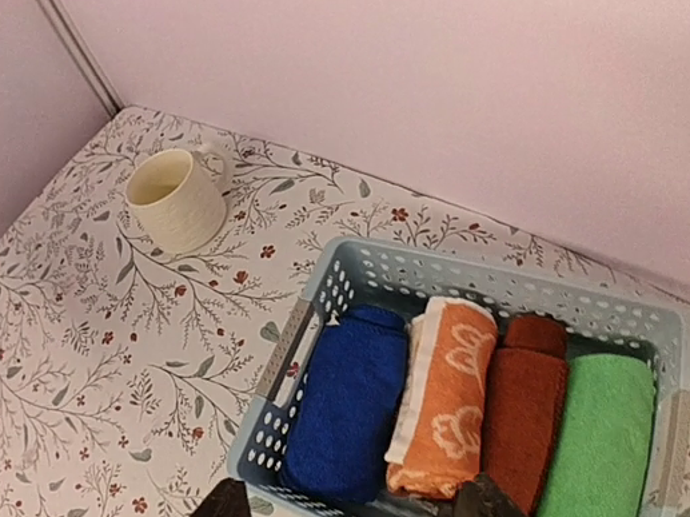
The range from the camera to the blue towel at (346, 402) is 30.9 centimeters.
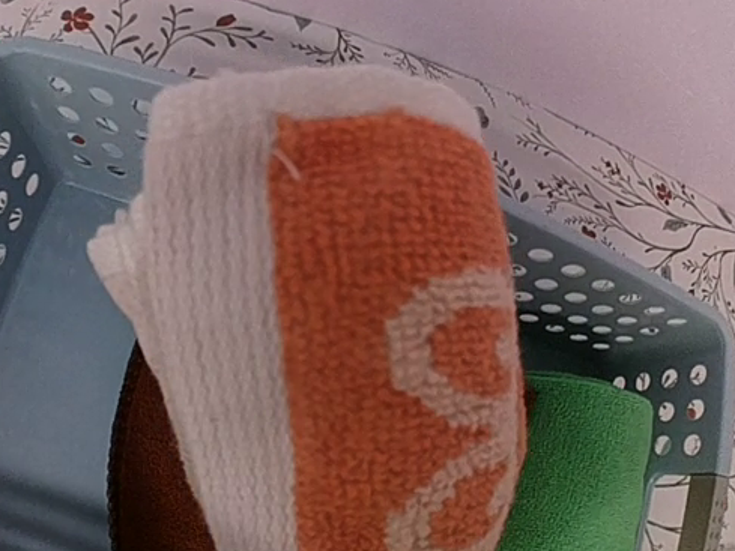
The range from the camera to the green roll at (576, 503) is 15.5 centimeters.
